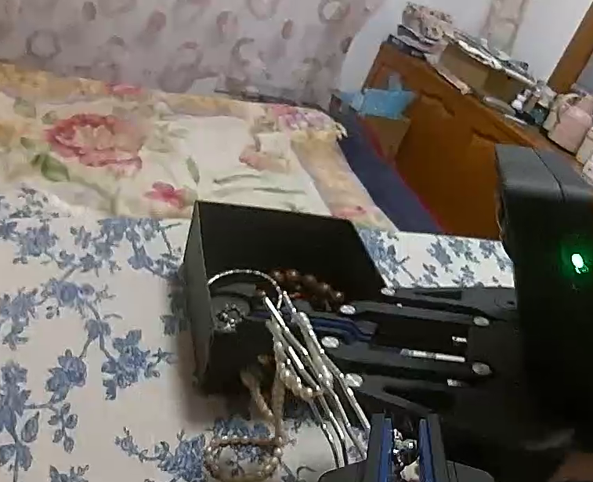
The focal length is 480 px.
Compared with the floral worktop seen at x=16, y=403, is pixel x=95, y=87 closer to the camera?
no
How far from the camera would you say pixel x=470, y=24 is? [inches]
87.4 in
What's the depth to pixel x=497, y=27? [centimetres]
202.6 cm
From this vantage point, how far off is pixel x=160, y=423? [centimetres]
25.6 cm
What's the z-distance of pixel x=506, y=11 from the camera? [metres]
1.982 m
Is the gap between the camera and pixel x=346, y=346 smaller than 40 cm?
yes
